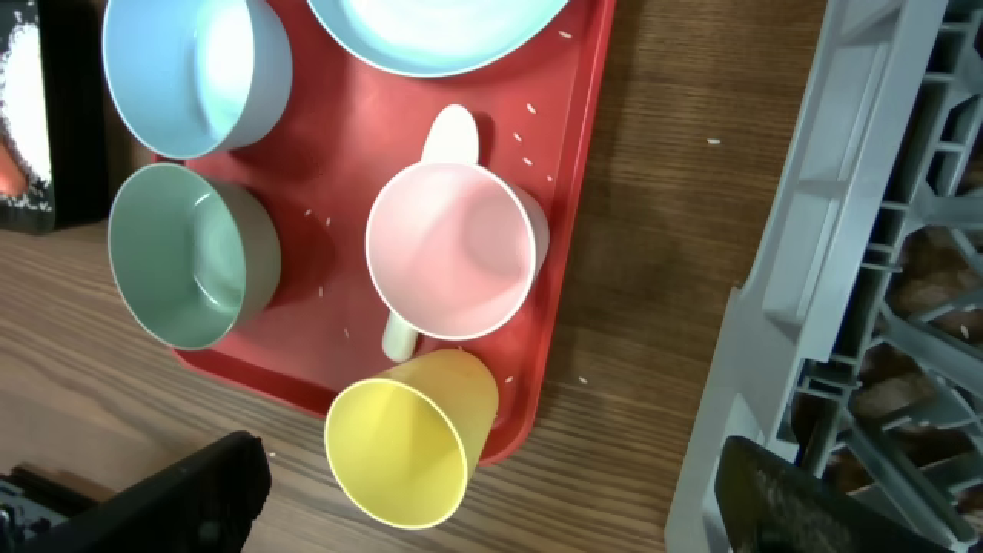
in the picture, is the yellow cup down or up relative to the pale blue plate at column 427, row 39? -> down
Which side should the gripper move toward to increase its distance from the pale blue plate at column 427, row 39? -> right
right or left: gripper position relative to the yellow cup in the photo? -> right
